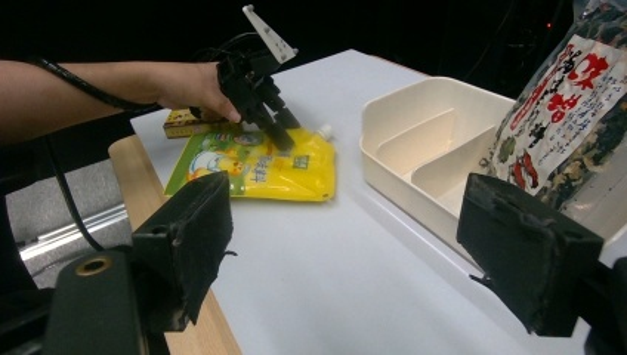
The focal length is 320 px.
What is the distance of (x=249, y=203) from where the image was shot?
0.377 metres

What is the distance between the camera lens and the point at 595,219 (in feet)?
0.663

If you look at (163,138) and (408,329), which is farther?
(163,138)

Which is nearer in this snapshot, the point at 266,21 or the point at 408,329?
the point at 408,329

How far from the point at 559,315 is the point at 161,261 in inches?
3.26

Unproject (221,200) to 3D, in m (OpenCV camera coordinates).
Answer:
(-0.025, 0.006, 0.087)

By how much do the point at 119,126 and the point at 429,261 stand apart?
55.70 inches

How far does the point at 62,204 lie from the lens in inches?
53.81

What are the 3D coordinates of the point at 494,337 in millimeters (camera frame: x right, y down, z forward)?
(138, 122, 242)

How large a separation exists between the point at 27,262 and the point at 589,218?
155.9cm

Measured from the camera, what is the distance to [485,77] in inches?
60.14

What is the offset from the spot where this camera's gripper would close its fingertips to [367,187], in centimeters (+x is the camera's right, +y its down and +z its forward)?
(5.6, 0.6, 27.0)

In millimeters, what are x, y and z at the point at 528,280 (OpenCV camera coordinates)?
(48, 23, 71)

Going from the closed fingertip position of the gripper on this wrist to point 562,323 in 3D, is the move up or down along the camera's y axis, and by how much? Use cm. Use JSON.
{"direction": "down", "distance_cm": 2.5}

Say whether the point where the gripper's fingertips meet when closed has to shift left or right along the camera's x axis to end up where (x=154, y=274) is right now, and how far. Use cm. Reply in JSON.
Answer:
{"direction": "left", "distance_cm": 4.1}

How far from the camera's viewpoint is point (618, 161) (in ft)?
0.601

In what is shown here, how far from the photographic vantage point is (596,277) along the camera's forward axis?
0.208ft

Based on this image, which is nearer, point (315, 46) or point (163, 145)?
point (163, 145)

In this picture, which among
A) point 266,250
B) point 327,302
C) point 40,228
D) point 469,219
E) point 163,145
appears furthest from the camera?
point 40,228

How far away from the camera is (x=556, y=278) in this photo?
0.064 meters

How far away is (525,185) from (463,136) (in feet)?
0.508

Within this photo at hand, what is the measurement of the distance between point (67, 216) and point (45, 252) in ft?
0.585

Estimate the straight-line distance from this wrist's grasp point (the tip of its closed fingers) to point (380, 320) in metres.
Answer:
0.189

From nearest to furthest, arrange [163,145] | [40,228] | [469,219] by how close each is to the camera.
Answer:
[469,219], [163,145], [40,228]

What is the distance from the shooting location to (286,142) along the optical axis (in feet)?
1.387

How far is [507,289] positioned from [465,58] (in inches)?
66.49

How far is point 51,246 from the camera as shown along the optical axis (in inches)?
47.30
